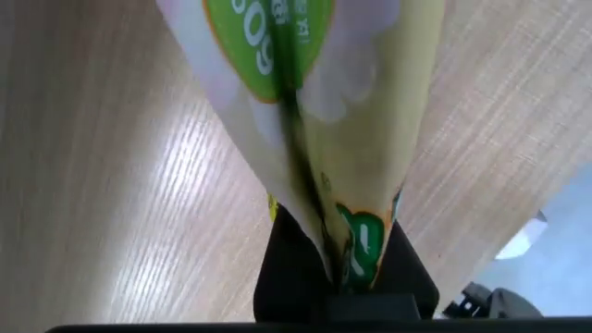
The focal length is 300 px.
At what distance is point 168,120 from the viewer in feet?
0.68

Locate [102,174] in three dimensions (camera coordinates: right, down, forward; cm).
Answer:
(-14.2, 0.8, 22.3)

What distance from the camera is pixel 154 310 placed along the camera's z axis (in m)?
0.27

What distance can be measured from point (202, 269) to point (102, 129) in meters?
0.13

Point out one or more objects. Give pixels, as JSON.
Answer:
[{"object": "pouch", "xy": [314, 110]}]

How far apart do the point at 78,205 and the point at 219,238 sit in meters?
0.11

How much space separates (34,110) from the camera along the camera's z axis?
0.21m

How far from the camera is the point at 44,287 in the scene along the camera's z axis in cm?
26.5

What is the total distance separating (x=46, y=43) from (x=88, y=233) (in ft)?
0.47

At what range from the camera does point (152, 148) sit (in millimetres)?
214

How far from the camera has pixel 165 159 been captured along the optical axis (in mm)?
216

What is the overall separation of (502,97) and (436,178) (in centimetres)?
6.6

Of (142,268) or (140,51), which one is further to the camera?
(142,268)

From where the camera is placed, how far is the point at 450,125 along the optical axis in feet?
0.67

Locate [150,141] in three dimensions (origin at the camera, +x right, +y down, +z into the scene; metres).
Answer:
(-0.101, -0.015, 0.212)

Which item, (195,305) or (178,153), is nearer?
(178,153)

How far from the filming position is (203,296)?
0.867 ft
